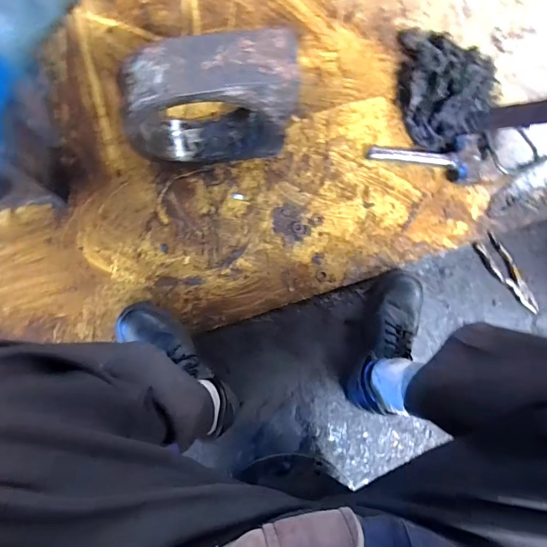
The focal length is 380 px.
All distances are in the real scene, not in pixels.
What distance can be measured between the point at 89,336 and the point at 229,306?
259 mm

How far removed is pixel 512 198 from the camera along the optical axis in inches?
31.18

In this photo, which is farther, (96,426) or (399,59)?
(399,59)

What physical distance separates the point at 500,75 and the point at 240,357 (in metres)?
0.82

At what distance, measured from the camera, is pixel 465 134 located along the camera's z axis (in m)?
0.75

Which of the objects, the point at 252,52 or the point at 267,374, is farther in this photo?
the point at 267,374

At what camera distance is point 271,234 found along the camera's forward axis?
0.74m

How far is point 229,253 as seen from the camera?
0.72m

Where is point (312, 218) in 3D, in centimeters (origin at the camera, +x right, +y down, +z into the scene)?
(7.6, -10.9, 74.5)

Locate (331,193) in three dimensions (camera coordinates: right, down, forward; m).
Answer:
(0.117, -0.161, 0.760)

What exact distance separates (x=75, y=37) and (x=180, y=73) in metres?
0.39

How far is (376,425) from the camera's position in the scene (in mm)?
745

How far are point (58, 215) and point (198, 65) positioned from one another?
1.270ft

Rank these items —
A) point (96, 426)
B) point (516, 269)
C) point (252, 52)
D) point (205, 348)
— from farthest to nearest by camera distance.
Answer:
1. point (516, 269)
2. point (205, 348)
3. point (252, 52)
4. point (96, 426)

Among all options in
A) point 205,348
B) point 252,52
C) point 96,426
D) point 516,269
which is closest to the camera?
point 96,426

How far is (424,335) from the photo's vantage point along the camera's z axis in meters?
0.77

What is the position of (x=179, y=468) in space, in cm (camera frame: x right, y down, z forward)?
(-9.0, 18.7, 36.1)

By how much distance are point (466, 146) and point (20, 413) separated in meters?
0.81

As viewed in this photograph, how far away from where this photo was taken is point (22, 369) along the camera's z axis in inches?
11.16

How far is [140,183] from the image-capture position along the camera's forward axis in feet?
2.35

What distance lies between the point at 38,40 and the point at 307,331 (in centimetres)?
61.9

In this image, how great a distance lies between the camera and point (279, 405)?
0.72m

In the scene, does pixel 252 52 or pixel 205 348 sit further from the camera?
pixel 205 348
